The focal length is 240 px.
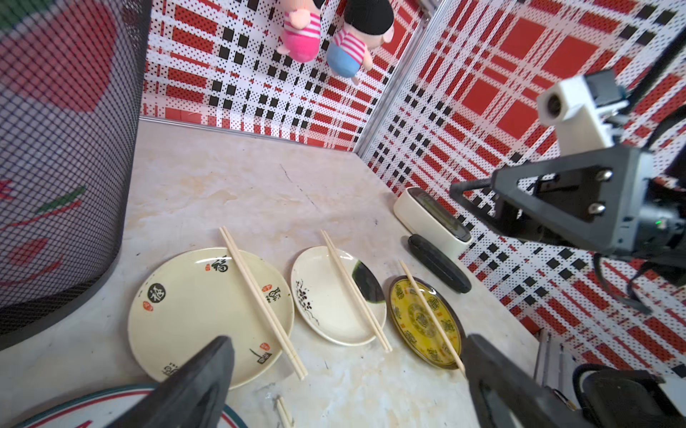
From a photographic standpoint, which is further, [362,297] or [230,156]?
[230,156]

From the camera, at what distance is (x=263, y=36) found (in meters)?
0.51

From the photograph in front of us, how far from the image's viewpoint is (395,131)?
2.692ft

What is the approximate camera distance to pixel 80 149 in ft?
0.45

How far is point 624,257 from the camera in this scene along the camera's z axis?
6.13 inches

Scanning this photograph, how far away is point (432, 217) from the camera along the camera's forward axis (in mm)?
566

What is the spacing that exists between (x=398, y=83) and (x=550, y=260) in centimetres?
62.5

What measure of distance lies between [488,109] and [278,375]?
72.1 centimetres

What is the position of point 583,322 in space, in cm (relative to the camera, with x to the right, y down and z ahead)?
(54.1, 23.9, 55.0)

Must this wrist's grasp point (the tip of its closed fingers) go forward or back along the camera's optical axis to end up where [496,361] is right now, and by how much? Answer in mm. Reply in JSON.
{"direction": "back", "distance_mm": 22}

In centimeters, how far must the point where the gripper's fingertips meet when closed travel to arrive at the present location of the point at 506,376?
5.3

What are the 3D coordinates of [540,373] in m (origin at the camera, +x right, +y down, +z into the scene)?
(0.363, 0.286, 0.453)

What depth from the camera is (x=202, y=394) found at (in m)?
0.08

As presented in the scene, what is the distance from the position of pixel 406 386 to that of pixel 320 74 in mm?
658

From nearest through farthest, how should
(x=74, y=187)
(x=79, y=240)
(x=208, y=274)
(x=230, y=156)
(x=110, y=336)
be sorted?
(x=74, y=187) < (x=79, y=240) < (x=110, y=336) < (x=208, y=274) < (x=230, y=156)

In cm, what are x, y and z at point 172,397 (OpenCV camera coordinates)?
(-4.9, 4.9, 6.7)

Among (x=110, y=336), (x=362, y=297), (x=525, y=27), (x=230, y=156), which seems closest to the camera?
(x=110, y=336)

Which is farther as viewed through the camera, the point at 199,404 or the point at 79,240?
the point at 79,240

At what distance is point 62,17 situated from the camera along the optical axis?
0.331ft

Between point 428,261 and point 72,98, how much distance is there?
53.1 cm

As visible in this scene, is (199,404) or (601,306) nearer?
(199,404)

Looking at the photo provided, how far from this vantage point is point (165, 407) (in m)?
0.07

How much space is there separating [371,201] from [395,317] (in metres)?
0.32

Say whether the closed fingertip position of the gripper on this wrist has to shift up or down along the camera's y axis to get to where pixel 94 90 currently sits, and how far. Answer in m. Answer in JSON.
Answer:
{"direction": "up", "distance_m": 0.111}

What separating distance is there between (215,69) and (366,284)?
506mm

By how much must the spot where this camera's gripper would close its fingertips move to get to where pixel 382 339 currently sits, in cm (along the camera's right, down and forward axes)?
(4.5, 10.2, 21.0)

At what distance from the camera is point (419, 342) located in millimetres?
361
